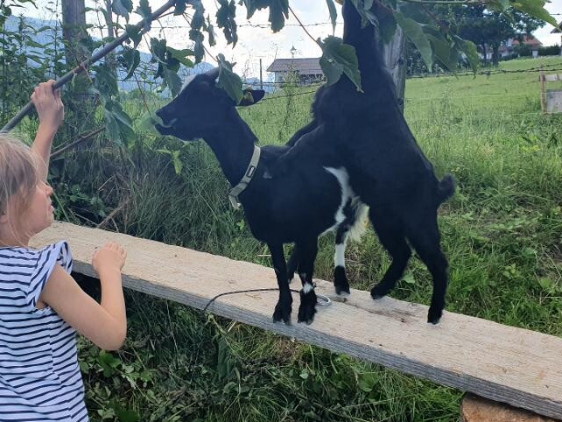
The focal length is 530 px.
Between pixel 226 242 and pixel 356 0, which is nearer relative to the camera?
pixel 356 0

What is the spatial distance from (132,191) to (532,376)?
112 inches

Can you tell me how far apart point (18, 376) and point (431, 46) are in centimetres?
158

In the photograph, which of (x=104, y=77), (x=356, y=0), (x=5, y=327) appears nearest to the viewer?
(x=5, y=327)

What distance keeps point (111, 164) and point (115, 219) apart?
0.47m

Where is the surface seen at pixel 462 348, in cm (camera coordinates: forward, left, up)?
(201, -68, -51)

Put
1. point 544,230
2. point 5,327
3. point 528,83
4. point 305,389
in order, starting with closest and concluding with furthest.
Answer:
point 5,327 → point 305,389 → point 544,230 → point 528,83

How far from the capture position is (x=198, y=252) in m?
3.02

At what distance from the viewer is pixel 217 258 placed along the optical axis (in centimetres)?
292

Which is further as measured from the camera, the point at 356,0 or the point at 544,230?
the point at 544,230

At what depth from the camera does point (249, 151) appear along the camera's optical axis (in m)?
2.14

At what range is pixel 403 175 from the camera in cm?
200

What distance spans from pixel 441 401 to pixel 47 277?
6.30ft

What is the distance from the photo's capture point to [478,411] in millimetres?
1814

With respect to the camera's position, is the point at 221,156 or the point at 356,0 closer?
the point at 356,0

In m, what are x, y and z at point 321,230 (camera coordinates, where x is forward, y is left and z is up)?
(2.21, -0.17, -0.08)

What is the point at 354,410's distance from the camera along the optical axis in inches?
99.8

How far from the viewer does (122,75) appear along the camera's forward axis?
13.1ft

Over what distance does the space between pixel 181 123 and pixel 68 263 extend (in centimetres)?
86

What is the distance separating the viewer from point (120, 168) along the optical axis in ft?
13.0

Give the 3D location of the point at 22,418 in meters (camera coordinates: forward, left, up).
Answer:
(1.38, 0.67, -0.54)

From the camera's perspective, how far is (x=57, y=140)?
3.97 meters

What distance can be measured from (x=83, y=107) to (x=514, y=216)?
3321mm
